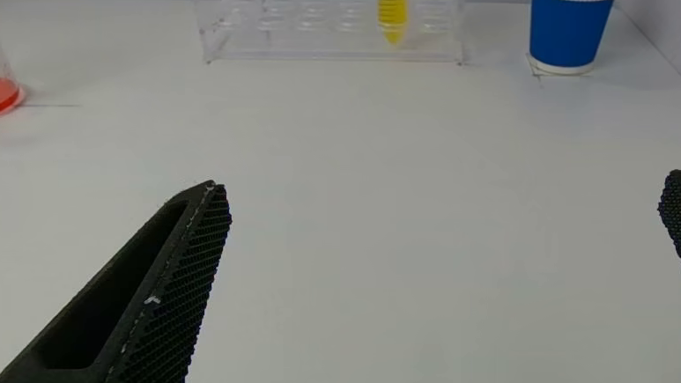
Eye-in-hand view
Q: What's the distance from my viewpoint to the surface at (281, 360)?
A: ~261 millimetres.
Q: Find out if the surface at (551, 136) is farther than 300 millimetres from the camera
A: Yes.
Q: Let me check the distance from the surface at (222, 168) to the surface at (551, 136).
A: ~233 millimetres.
